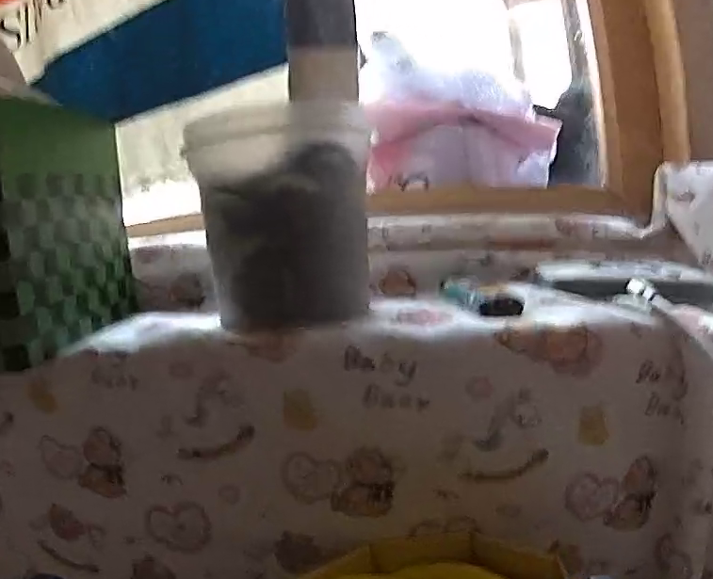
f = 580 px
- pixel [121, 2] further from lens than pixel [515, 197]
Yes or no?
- No
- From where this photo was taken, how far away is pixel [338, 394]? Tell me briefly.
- Around 23.7 centimeters.
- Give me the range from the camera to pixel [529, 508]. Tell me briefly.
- Maybe 23.7 centimeters.
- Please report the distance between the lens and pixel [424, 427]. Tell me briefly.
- The camera is 23.4 centimeters from pixel [424, 427].
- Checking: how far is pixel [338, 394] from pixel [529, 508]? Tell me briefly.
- Best guess: 10.1 centimeters.
